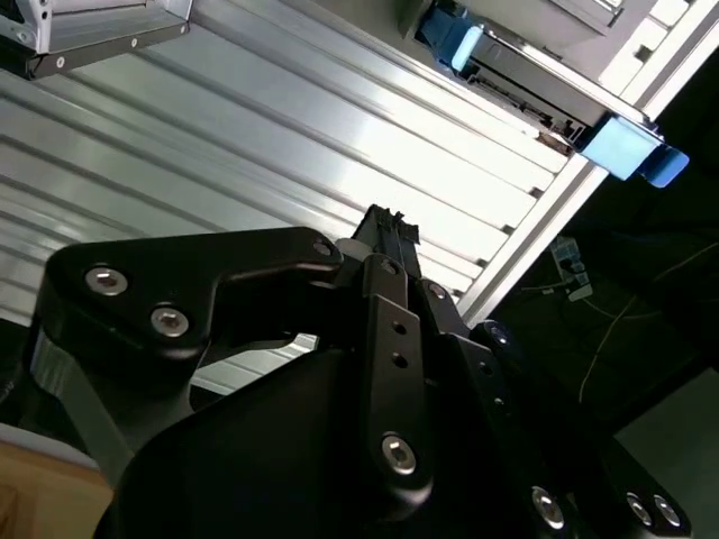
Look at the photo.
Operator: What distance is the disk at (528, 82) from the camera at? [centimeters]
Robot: 18.2 centimeters.
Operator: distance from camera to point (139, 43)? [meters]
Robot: I'd say 0.248 meters.
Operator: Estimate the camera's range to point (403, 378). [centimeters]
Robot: The depth is 8.0 centimeters.
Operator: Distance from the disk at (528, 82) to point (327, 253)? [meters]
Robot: I'd say 0.127 meters.
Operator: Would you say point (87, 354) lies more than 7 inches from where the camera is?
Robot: No
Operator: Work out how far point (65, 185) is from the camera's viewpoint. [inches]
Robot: Looks like 15.2 inches.
